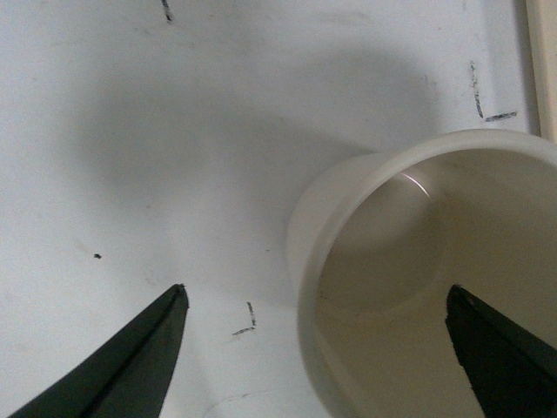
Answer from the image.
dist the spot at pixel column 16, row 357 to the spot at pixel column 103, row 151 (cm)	10.3
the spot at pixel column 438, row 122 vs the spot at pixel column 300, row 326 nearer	spot at pixel column 300, row 326
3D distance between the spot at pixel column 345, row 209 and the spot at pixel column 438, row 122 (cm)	10.8
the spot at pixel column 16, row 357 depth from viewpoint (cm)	15.7
